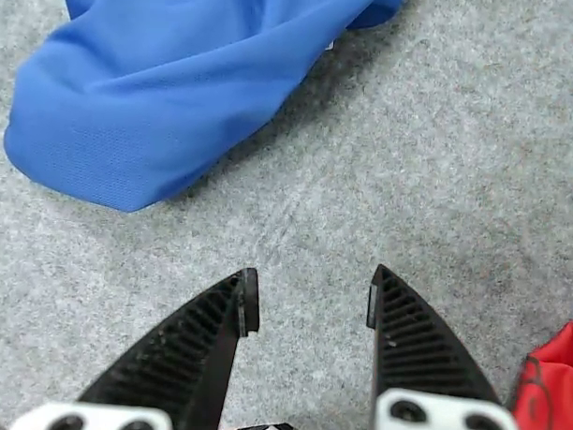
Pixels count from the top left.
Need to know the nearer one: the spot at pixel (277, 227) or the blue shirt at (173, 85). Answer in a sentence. The blue shirt at (173, 85) is the nearer one.
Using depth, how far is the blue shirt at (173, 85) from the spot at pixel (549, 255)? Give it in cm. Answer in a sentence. They're about 21.2 centimetres apart.
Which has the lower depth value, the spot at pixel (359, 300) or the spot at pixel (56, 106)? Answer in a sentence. The spot at pixel (56, 106) is nearer the lens.
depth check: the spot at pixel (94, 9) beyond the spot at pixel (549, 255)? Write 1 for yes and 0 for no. 0
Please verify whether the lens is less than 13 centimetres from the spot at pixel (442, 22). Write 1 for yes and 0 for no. 0
